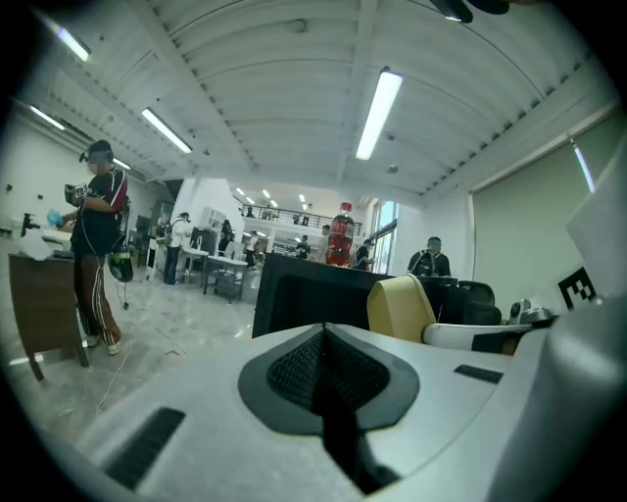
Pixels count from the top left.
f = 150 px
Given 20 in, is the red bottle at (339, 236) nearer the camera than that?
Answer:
Yes.
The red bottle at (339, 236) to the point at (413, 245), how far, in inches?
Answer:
131.0 in.
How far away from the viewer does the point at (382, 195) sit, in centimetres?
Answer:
281.7 cm.
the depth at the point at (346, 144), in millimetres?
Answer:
1880 mm.
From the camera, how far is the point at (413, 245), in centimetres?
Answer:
293.9 cm.
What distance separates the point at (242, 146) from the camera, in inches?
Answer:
88.4 in.
